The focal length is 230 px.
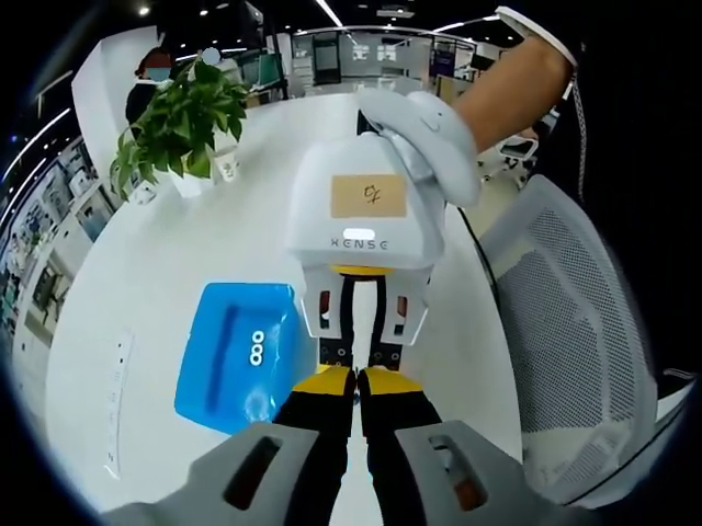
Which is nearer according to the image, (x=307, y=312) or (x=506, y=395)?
(x=307, y=312)

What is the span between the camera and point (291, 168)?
20.69 inches

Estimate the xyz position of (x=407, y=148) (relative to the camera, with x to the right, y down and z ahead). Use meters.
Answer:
(0.019, -0.043, 0.077)

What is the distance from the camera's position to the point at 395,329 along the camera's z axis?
14.8 cm

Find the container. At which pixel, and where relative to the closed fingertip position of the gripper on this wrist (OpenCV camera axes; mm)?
(236, 355), offset (-149, 52, 125)

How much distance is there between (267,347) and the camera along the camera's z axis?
0.813 ft

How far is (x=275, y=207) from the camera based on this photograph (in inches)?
16.59

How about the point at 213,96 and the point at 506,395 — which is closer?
the point at 506,395

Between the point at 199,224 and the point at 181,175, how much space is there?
117mm

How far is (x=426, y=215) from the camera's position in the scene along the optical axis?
0.080 m

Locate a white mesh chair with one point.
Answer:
(570, 330)

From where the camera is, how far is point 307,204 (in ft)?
0.262

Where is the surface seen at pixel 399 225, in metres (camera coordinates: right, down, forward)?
(0.014, -0.013, 0.075)

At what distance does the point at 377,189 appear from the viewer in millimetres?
76

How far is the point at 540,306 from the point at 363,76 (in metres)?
6.481

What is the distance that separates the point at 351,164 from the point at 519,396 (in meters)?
0.338

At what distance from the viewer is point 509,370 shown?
21.5 centimetres

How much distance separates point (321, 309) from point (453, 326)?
185 mm

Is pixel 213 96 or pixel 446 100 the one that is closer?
pixel 213 96
